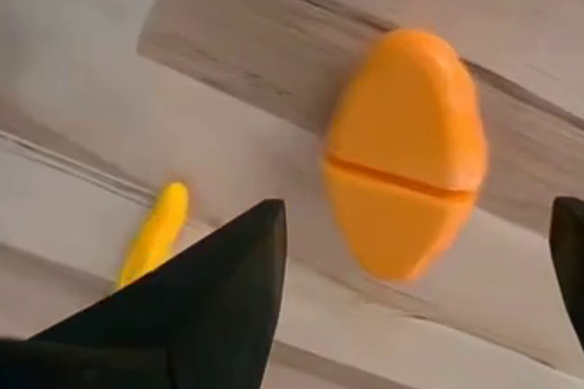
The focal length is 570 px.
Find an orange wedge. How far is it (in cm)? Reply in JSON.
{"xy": [405, 150], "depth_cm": 14.7}
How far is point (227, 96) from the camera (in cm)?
17.3
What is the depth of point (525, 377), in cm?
22.7
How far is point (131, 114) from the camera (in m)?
0.174
